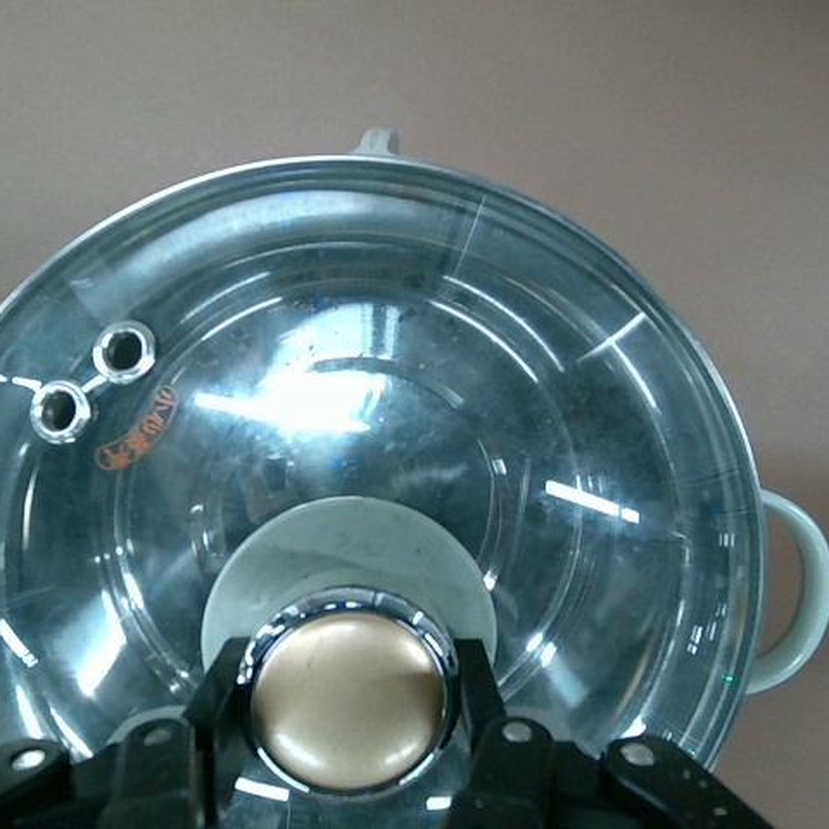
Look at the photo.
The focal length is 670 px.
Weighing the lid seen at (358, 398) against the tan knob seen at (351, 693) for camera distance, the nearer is the tan knob.
